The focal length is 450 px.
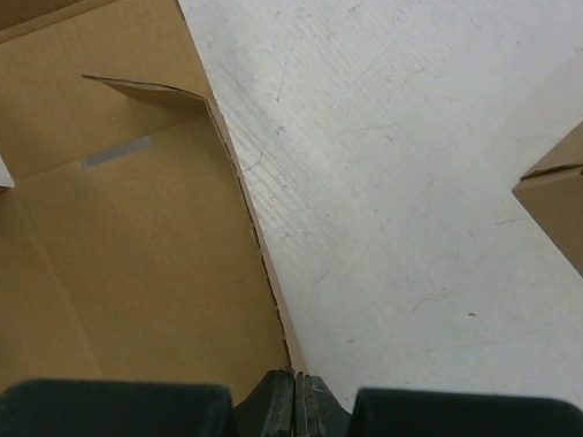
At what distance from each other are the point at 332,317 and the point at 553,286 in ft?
0.401

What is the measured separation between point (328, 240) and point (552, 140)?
137 mm

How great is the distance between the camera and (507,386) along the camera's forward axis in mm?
238

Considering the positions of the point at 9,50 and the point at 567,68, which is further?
the point at 567,68

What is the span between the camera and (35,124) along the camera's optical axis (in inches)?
7.75

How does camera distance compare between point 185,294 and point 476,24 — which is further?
point 476,24

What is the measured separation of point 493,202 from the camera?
0.240m

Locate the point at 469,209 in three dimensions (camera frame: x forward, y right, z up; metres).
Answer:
(0.238, 0.094, 0.005)

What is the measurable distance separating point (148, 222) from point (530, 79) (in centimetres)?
21.5

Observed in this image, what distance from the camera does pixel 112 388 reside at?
35 mm

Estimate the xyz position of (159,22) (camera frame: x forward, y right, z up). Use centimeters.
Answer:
(19.5, -5.8, 8.6)

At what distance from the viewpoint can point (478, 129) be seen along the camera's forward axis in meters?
0.240

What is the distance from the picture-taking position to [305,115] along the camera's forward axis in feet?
0.748

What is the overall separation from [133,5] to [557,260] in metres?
0.247

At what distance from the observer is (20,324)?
0.195m

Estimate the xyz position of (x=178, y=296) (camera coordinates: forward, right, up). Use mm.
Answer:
(198, -49, -34)

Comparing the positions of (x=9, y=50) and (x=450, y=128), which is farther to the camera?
(x=450, y=128)

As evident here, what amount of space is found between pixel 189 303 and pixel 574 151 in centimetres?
19.4

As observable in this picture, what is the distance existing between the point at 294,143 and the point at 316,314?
3.39 inches

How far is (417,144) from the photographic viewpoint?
235mm

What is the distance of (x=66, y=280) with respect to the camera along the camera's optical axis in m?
0.196
